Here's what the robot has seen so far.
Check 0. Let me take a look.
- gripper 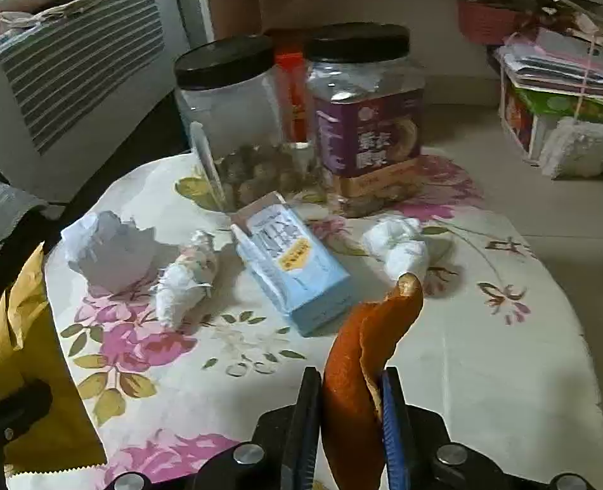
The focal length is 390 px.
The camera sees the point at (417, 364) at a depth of 24.7cm.
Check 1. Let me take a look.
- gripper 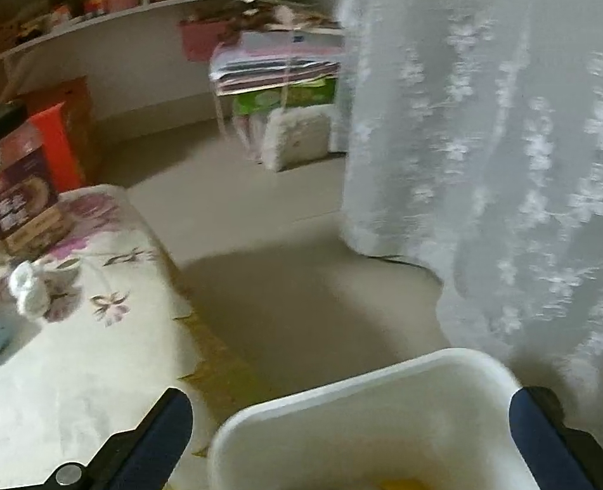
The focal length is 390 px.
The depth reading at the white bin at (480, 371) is 26.9cm.
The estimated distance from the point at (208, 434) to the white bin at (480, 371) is 21.1cm.
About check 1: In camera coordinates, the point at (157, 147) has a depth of 116.0cm.
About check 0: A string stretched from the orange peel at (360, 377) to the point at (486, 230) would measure 27.7cm.
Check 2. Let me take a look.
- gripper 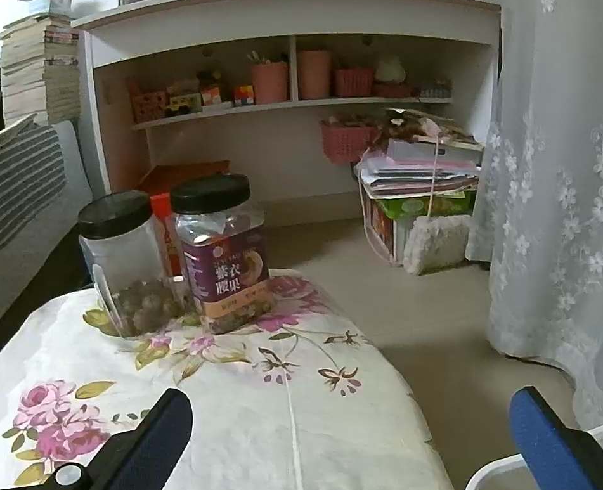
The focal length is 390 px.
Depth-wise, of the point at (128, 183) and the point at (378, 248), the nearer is the point at (128, 183).
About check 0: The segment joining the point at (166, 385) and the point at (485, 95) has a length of 124.0cm.
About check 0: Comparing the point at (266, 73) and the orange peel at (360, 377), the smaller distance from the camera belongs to the orange peel at (360, 377).
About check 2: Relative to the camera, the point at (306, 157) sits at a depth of 133.6cm.
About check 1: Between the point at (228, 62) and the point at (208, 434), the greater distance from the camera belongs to the point at (228, 62).
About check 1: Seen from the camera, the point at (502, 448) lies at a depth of 25.5cm.
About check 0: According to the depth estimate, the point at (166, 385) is 26.7cm from the camera.
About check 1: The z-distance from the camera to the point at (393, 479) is 39.5cm.
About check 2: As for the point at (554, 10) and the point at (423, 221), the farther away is the point at (423, 221).
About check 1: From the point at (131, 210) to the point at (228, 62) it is 55.0cm.
